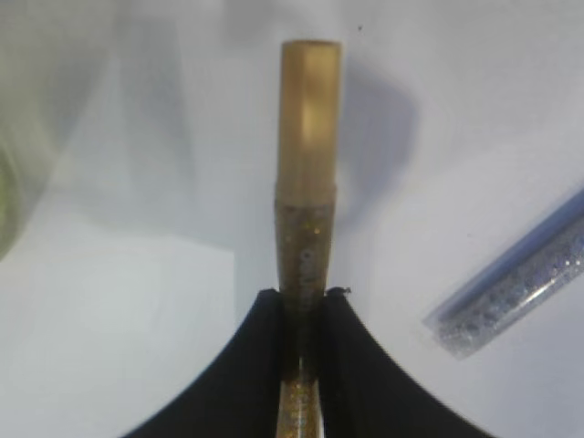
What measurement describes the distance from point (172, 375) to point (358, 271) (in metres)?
0.082

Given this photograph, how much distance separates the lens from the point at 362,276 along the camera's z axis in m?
0.157

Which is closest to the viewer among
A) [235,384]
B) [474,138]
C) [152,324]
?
[235,384]

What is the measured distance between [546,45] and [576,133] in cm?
3.0

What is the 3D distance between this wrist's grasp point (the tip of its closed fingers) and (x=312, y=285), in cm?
2.0

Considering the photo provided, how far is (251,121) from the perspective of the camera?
13.4cm

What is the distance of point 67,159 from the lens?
137mm

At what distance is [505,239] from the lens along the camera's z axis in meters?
0.152

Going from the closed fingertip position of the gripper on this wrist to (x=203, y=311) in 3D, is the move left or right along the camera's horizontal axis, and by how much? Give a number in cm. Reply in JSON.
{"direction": "left", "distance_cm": 3.4}

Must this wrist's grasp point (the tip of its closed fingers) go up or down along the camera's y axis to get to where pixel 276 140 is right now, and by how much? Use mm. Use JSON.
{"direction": "up", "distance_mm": 51}

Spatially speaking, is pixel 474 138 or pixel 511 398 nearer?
pixel 474 138

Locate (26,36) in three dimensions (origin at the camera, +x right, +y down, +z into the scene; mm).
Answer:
(-72, -45, 123)

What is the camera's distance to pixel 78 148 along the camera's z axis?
0.136 m

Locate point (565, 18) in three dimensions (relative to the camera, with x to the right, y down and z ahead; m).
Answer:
(0.075, -0.051, 0.125)

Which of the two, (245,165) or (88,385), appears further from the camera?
(88,385)

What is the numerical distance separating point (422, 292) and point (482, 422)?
0.237 ft

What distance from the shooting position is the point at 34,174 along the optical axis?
0.139 m

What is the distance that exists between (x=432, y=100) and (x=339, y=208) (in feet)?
0.141

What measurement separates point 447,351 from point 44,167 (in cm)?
15.3

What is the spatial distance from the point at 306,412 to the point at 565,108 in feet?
0.377

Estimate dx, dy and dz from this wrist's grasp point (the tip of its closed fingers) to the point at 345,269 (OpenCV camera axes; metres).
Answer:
(0.016, -0.009, 0.035)

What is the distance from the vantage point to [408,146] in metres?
0.138

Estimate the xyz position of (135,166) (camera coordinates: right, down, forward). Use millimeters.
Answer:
(-48, -12, 139)

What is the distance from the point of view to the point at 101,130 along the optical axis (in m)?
0.134

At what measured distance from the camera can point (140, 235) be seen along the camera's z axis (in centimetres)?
14.8

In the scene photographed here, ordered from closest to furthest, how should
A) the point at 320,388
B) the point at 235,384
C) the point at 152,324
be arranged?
the point at 235,384
the point at 320,388
the point at 152,324
